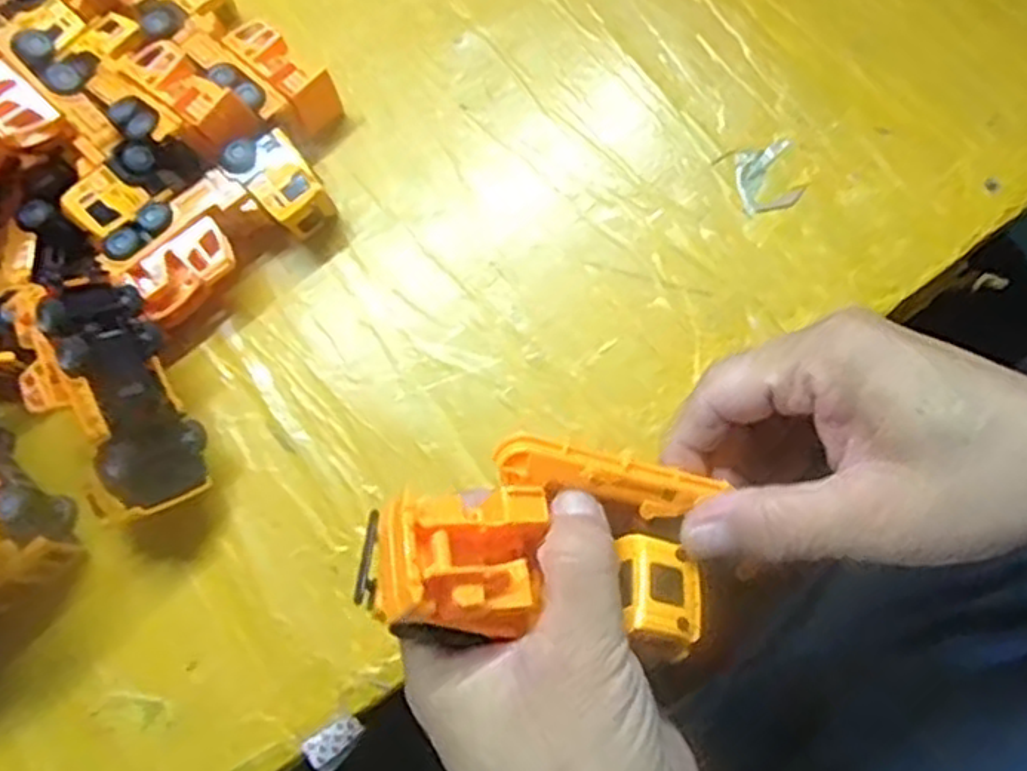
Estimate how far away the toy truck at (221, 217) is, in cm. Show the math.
Endpoints: (119, 281), (300, 151)
True span ≈ 10.2 cm
Span in pixels = √((300 − 119)² + (281 − 151)²) = 223 px
Focal length ≈ 870 px
Distance from the camera = focal length × true span / span in pixels = 870 × 10.2 / 223 = 39.8 cm
